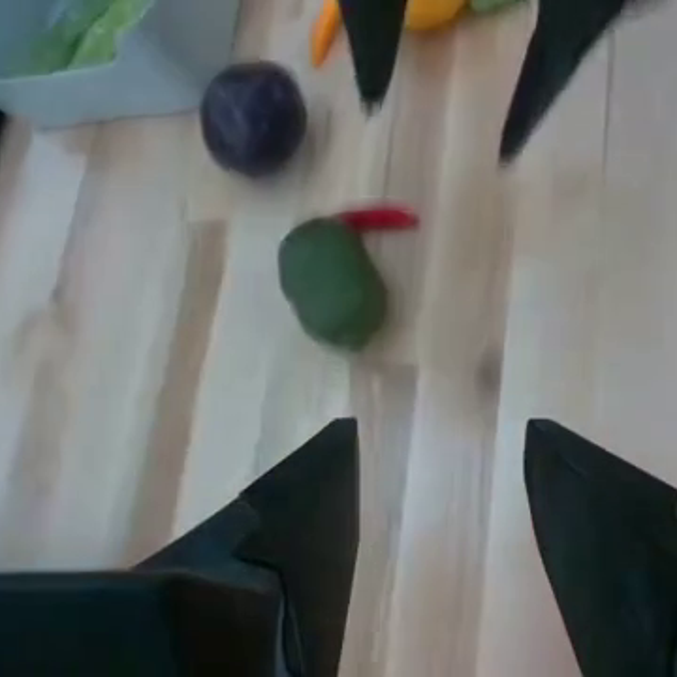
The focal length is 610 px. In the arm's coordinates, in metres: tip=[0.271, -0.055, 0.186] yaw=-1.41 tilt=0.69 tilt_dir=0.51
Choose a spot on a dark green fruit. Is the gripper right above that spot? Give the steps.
Dark green fruit: at (331, 281)
Going straight down, the gripper lands at: (521, 499)
Gap right in the image ≈ -0.083 m
Gap up in the image ≈ 0.105 m
Image right, in the arm's axes = (cos(yaw), sin(yaw)) = (cos(-1.41), sin(-1.41)) = (0.160, -0.987)
Image up, in the arm's axes = (-sin(yaw), cos(yaw)) = (0.987, 0.160)
Move = gap right · image right + gap up · image up = -0.083 · (0.160, -0.987) + 0.105 · (0.987, 0.160) = (0.090, 0.099) m
Target = tip + move = (0.271, -0.055) + (0.090, 0.099) = (0.361, 0.044) m
Length of the move = √(0.090² + 0.099²) = 0.134 m
Lined up (within 0.02 m)? 0.134 ≥ 0.02, so no
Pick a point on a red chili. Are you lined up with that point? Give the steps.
Red chili: at (382, 217)
Going straight down, the gripper lands at: (521, 499)
Gap right in the image ≈ -0.067 m
Gap up in the image ≈ 0.155 m
Image right, in the arm's axes = (cos(yaw), sin(yaw)) = (cos(-1.41), sin(-1.41)) = (0.160, -0.987)
Image up, in the arm's axes = (-sin(yaw), cos(yaw)) = (0.987, 0.160)
Move = gap right · image right + gap up · image up = -0.067 · (0.160, -0.987) + 0.155 · (0.987, 0.160) = (0.142, 0.091) m
Target = tip + move = (0.271, -0.055) + (0.142, 0.091) = (0.413, 0.036) m
Length of the move = √(0.142² + 0.091²) = 0.169 m
Lined up (within 0.02 m)? 0.169 ≥ 0.02, so no
